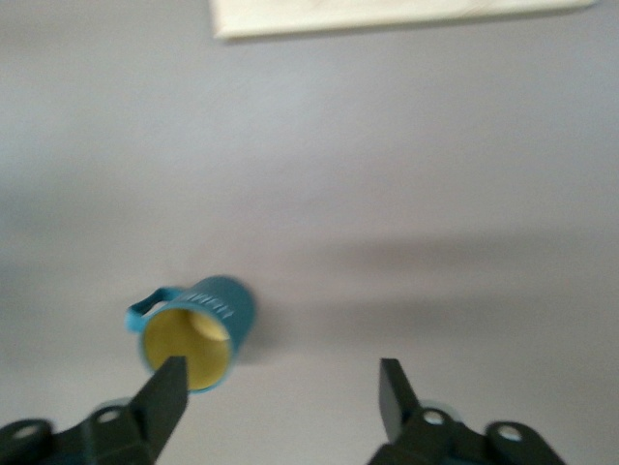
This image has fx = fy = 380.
Prompt: Which of these two is further from the camera: point (174, 446), point (297, 198)? Reply in plain English.
Response: Point (174, 446), it's more distant.

Prompt: From where this photo was taken, how far away is point (53, 260), in mm? Reply in plain English.
Response: About 415 mm.

Prompt: Camera distance of point (589, 298), in mm? Reply in plain English.
Response: Close to 366 mm.

Prompt: Roughly how far is point (435, 204) from point (464, 333) in the actual scene, in mm? Reply in plain English.
Response: Looks like 137 mm.

Prompt: What's the depth of point (399, 182) in this frame, in mm? Reply in plain English.
Response: Approximately 365 mm.

Prompt: Tell me the distance between point (589, 298) and point (297, 198). [mm] Reply in plain English.
Response: They're about 305 mm apart.

Prompt: What's the distance from my viewpoint to point (435, 204), in mm? Reply in plain English.
Response: It's roughly 365 mm from the lens.

Prompt: Point (464, 333) is how far from the camera, in mm? Reply in plain English.
Response: 384 mm or so.

